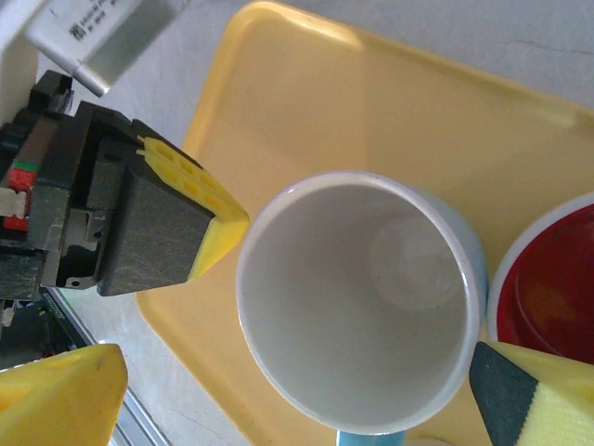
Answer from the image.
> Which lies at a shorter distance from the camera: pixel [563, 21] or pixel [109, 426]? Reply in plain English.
It looks like pixel [109, 426] is nearer.
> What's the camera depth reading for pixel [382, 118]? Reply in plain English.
Its depth is about 21.1 cm.
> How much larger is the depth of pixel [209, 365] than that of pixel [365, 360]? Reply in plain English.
By about 14.0 cm.
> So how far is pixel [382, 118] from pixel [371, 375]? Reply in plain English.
Best guess: 14.1 cm.
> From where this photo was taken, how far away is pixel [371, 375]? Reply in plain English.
The camera is 13.8 cm from pixel [371, 375].
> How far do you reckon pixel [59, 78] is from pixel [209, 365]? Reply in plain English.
The distance is about 22.3 cm.
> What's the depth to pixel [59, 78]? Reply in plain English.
The depth is 15.7 cm.
